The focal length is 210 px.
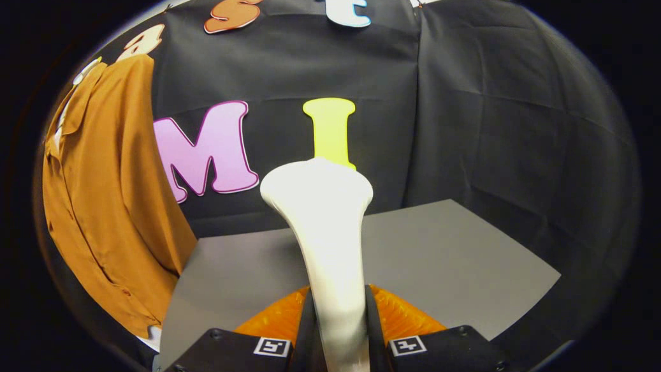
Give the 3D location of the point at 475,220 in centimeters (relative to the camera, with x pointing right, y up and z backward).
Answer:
(25.2, -6.4, -29.7)

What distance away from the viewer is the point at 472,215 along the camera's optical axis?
0.310 metres

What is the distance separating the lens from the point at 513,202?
19.48 inches

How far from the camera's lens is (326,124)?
0.652 m

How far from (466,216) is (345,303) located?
31.0cm

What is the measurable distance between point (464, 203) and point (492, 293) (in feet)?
2.016

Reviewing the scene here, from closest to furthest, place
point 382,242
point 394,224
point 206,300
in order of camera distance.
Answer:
point 206,300, point 382,242, point 394,224

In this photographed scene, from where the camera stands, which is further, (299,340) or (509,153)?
(509,153)

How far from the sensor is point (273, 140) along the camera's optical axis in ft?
2.073

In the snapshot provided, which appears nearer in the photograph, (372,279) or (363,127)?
(372,279)

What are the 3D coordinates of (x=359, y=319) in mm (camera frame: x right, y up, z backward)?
(17, -95, -105)

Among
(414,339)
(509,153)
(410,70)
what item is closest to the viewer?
(414,339)

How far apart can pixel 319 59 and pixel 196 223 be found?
784 mm

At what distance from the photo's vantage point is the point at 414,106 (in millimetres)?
700

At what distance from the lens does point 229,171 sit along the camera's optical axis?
0.629m

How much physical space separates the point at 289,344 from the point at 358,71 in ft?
2.497

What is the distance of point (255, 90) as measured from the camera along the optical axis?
21.78 inches

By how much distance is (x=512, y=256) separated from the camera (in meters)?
0.203

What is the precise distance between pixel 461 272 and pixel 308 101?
635 mm

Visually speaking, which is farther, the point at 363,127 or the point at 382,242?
the point at 363,127

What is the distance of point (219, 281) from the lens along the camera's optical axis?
0.707 feet

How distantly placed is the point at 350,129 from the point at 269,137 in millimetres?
267

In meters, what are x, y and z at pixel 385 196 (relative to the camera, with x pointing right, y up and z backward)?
(0.225, -0.049, -0.826)
